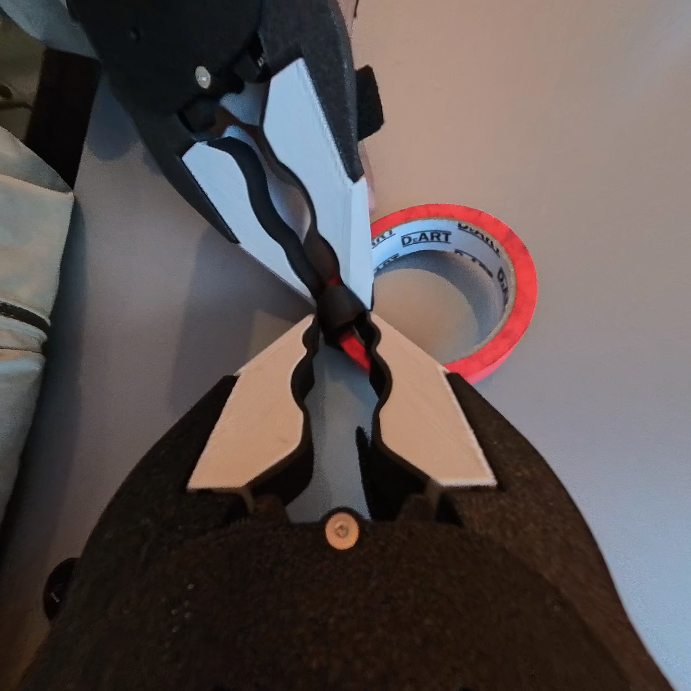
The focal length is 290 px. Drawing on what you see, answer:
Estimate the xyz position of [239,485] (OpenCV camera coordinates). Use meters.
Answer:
(-0.023, 0.030, 0.063)

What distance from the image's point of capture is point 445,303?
171 mm

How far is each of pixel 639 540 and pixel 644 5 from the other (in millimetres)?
334

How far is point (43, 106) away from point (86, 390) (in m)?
0.304

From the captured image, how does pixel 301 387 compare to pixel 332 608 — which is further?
pixel 301 387

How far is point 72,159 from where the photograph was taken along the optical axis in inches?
9.80

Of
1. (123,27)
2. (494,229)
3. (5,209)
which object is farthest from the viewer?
(5,209)

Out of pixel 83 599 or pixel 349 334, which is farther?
pixel 349 334

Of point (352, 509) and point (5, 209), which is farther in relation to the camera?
point (5, 209)

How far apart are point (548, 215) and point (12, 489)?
14.53 inches

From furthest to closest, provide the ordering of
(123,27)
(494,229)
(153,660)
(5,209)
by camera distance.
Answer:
(5,209) → (494,229) → (123,27) → (153,660)

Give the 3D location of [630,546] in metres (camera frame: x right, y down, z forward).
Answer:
(0.131, 0.092, 0.134)

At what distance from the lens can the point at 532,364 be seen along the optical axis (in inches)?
6.19

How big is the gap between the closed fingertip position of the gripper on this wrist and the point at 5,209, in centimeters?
21.9

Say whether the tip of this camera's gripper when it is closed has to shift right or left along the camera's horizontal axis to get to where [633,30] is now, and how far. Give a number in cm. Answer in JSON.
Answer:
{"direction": "right", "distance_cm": 19.4}

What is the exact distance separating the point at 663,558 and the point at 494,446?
142 millimetres

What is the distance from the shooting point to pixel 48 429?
0.613ft

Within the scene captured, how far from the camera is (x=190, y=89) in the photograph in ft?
0.348

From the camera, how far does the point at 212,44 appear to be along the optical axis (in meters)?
0.096

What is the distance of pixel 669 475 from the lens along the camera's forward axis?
13.8 centimetres

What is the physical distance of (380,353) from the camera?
10.4cm

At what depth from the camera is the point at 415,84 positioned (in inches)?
8.20

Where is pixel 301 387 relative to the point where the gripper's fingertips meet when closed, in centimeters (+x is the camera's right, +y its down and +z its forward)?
(-1.5, 3.0, -4.8)

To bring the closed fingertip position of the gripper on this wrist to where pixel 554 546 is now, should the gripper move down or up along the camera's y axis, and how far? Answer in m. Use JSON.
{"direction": "down", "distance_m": 0.052}

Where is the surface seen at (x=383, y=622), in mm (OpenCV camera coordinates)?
(5, 40, 41)

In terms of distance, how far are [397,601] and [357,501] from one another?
0.119 meters

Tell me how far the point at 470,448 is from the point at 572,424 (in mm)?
117
